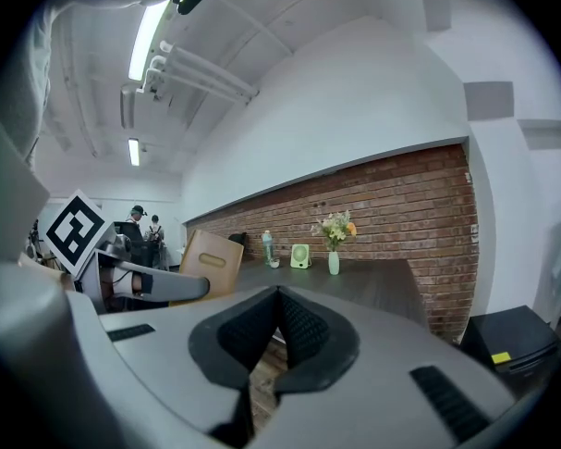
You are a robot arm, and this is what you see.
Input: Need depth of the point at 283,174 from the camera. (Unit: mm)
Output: About 1176 mm
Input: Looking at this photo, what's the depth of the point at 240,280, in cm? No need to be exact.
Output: About 76 cm
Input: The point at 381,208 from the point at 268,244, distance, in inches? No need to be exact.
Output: About 34 in
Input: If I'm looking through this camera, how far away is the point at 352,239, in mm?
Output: About 940 mm
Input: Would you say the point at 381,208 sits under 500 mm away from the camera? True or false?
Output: False
